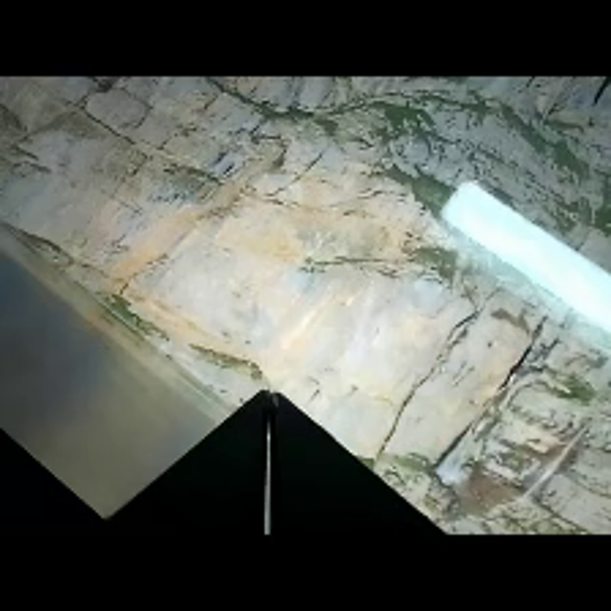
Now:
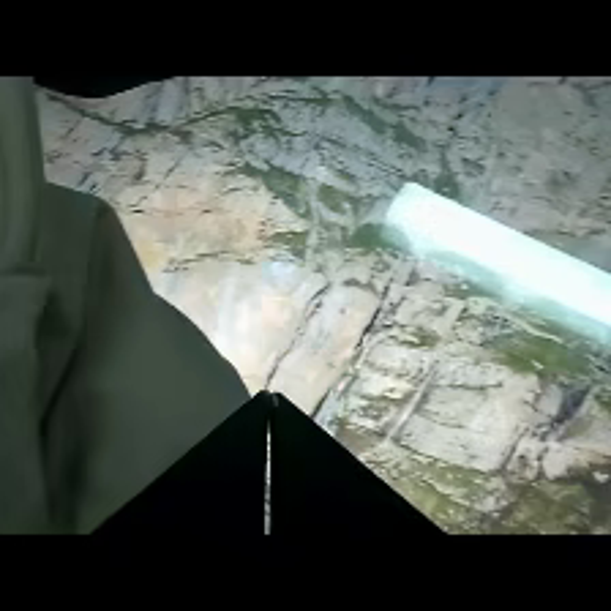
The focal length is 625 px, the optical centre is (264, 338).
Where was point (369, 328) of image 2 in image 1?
[517, 368]
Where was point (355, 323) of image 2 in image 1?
[503, 360]
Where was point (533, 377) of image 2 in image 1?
out of view
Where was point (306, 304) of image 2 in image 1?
[450, 330]
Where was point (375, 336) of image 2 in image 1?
[522, 378]
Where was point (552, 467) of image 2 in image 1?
out of view
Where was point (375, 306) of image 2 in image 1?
[525, 345]
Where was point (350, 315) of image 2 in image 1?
[497, 350]
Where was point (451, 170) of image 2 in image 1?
out of view
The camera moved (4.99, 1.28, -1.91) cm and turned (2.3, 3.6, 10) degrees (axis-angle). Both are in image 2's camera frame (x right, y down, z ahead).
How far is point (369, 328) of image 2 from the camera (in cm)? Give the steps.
Match in image 1: (517, 368)
Lens distortion: small
Corrected for the turn = (517, 368) rotated by (-2.3, -3.6, -10) degrees = (476, 352)
Shift in x = 476 - 369 = 107 px
Pixels from centre = 476 - 264 = 212 px
Depth = (focal length · move right - pixels from centre · move ahead) / shift = (625 · 4.99 - 212 · (-1.91)) / 107 = (3118.75 - (-404.92)) / 107 = 3523.67 / 107 = 32.9 cm
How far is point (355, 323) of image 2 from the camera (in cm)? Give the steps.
Match in image 1: (503, 360)
Lens distortion: small
Corrected for the turn = (503, 360) rotated by (-2.3, -3.6, -10) degrees = (462, 347)
Shift in x = 462 - 355 = 107 px
Pixels from centre = 462 - 264 = 198 px
Depth = (focal length · move right - pixels from centre · move ahead) / shift = (625 · 4.99 - 198 · (-1.91)) / 107 = (3118.75 - (-378.18)) / 107 = 3496.93 / 107 = 32.7 cm
